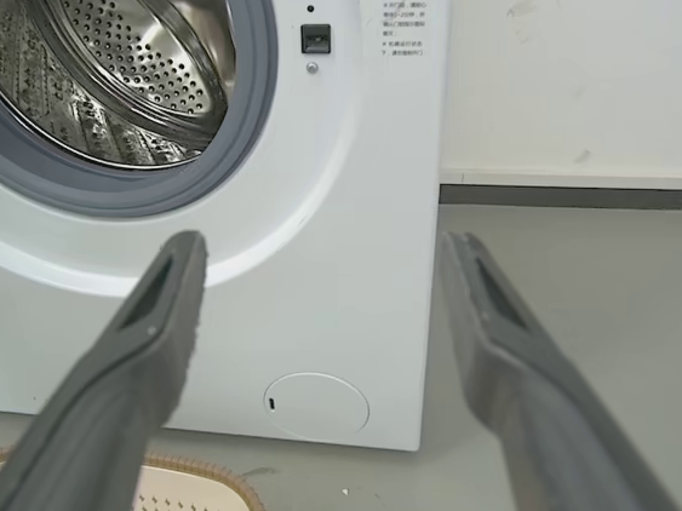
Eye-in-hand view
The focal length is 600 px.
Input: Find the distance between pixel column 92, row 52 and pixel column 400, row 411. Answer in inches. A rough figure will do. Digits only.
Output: 25
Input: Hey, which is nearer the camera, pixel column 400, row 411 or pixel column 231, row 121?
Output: pixel column 231, row 121
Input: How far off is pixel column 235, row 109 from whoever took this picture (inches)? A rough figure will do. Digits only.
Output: 19
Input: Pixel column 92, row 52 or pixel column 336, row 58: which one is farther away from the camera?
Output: pixel column 92, row 52
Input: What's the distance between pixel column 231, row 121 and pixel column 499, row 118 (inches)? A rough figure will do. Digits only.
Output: 27
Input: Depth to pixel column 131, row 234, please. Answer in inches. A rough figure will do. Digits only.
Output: 22
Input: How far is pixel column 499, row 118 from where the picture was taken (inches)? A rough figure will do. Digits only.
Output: 42
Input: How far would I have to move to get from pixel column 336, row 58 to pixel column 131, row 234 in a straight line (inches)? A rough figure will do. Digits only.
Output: 10
